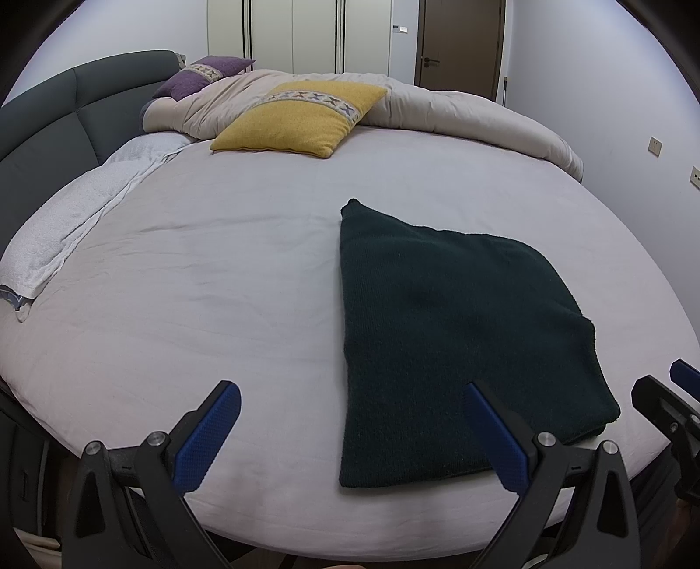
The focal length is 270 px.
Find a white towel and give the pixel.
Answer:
[74, 219]

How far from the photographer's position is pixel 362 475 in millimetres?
131

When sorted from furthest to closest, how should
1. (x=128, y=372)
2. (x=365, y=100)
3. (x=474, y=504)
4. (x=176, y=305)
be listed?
1. (x=365, y=100)
2. (x=176, y=305)
3. (x=128, y=372)
4. (x=474, y=504)

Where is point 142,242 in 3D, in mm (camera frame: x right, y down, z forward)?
(-344, -98, 343)

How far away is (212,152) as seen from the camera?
658 millimetres

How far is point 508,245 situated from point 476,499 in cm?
26.8

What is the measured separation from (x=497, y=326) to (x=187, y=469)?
21.3 cm

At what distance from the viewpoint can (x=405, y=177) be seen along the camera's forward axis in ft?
1.541

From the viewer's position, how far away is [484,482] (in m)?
0.139

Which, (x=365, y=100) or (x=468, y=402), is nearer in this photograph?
(x=468, y=402)

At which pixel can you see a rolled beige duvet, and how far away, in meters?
(459, 114), 0.680 meters

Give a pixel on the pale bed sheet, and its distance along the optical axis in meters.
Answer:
(197, 306), 0.249 meters

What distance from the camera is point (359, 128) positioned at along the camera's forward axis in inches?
30.09

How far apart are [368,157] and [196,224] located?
40.1cm

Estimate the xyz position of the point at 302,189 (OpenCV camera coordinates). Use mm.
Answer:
(-79, -190, 426)

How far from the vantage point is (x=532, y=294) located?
0.214 metres

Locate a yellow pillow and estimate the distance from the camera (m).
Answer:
(302, 118), 0.552 m

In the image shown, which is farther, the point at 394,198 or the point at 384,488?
the point at 394,198

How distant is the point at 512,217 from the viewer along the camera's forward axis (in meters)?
0.388

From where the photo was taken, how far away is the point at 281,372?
0.666ft

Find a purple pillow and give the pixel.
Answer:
[205, 74]

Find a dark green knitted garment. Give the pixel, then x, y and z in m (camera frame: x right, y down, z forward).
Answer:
(450, 332), at (0.074, 0.023, 0.183)

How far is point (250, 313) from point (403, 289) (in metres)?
0.143
